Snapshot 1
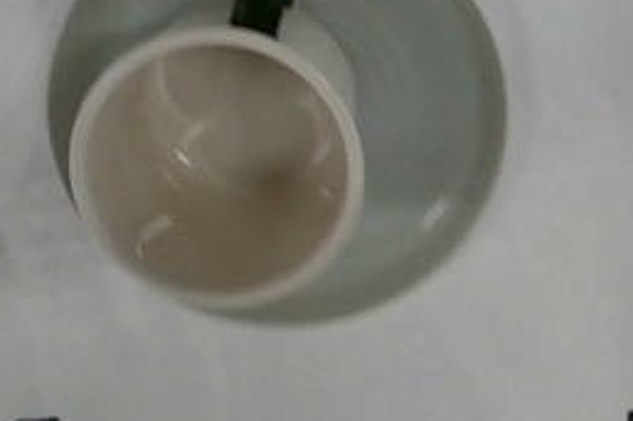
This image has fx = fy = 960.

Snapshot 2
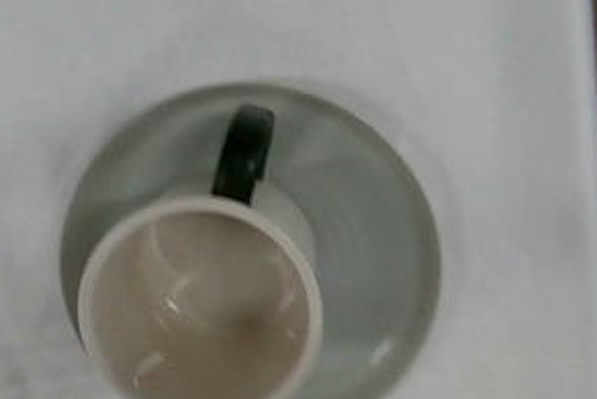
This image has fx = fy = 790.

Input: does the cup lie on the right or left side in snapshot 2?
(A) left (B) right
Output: A
